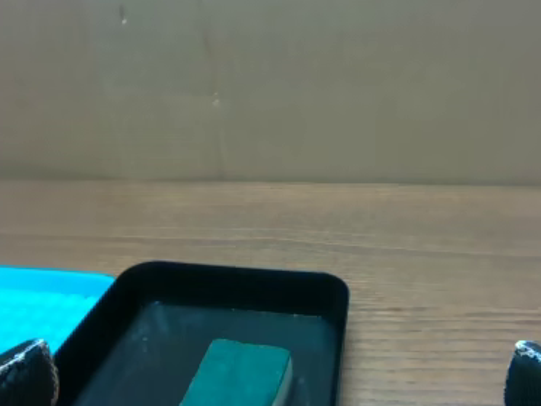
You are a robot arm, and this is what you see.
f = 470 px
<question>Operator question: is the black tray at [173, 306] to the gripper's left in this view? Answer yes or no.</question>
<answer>Yes.</answer>
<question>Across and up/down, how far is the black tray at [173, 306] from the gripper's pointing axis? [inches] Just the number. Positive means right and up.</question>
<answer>-3.6, -7.4</answer>
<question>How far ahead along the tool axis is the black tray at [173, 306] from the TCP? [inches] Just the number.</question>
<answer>10.2</answer>
